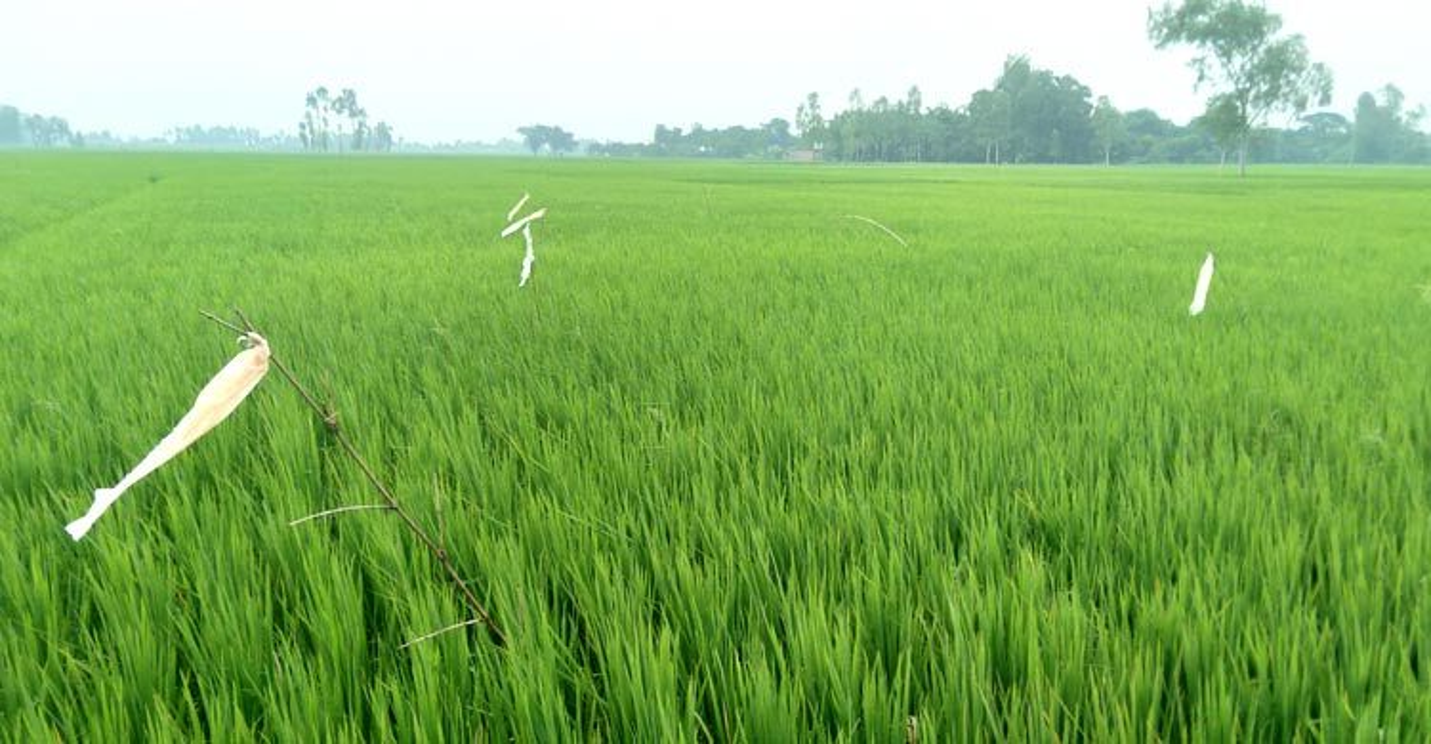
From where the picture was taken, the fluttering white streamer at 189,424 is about 144 centimeters away.
